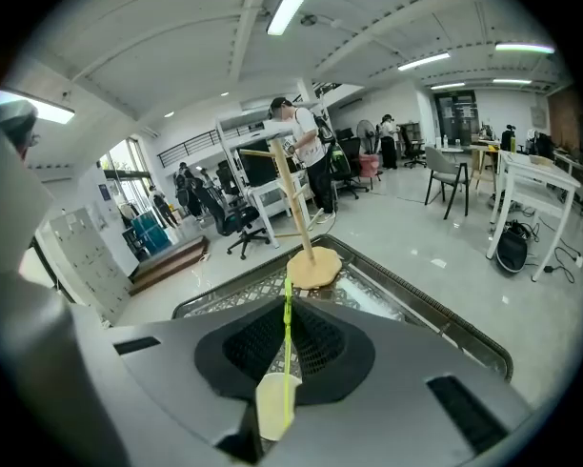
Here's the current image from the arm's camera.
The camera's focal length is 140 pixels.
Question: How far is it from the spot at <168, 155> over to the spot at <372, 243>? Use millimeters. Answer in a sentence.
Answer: Taking depth into account, the spot at <168, 155> and the spot at <372, 243> are 9513 mm apart.

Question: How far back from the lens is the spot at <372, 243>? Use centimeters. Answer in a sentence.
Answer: The spot at <372, 243> lies at roughly 132.5 cm from the camera.

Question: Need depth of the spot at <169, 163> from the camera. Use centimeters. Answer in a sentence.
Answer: The spot at <169, 163> lies at roughly 584.5 cm from the camera.

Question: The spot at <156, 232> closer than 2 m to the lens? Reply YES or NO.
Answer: NO.

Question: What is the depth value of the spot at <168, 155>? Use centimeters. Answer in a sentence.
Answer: The spot at <168, 155> is at a depth of 563.4 cm.

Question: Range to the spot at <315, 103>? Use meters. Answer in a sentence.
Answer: In this image, the depth of the spot at <315, 103> is roughly 2.110 m.

